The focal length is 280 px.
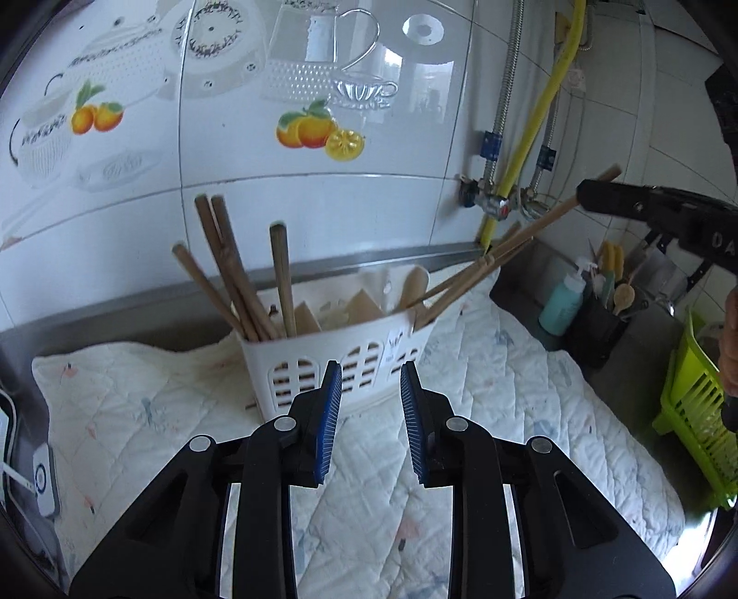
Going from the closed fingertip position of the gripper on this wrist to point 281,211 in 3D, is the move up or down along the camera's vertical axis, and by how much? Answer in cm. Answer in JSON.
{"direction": "up", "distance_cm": 13.0}

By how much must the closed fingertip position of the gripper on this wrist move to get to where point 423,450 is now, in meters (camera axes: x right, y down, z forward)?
(0.016, 0.010, -0.056)

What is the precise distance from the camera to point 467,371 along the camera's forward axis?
0.378m

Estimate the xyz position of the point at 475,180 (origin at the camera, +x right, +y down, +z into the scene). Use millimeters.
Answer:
(159, -179, 387)

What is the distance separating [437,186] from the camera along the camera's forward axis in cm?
37.2

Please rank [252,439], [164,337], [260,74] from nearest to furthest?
[252,439] < [260,74] < [164,337]

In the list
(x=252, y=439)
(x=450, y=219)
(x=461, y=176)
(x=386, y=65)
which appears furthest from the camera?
(x=450, y=219)

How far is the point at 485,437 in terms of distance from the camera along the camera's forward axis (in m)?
0.071

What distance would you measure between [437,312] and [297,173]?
201mm

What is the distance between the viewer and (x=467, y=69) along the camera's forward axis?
274 mm

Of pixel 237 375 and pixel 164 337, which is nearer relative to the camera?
pixel 164 337

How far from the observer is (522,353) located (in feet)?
1.363

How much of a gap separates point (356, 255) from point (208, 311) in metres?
0.201

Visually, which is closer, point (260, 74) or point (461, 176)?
point (260, 74)

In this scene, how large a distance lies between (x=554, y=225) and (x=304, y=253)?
0.533 m

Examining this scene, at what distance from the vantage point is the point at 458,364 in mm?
387

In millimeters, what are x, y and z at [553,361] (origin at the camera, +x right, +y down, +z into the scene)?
(300, 105, 393)

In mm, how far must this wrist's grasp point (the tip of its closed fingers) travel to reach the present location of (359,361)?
123

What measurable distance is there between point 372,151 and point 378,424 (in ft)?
1.023

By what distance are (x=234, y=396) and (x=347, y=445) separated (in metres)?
0.142

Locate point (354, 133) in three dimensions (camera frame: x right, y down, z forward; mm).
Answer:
(-19, -181, 275)

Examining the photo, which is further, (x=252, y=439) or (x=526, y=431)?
(x=526, y=431)

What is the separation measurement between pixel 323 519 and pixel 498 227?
526mm

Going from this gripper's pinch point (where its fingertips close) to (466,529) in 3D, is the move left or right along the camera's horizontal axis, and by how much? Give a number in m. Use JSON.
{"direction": "right", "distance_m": 0.020}

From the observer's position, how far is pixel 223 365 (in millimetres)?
315

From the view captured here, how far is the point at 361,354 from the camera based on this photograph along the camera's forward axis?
246 millimetres

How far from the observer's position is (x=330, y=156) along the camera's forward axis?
280 millimetres
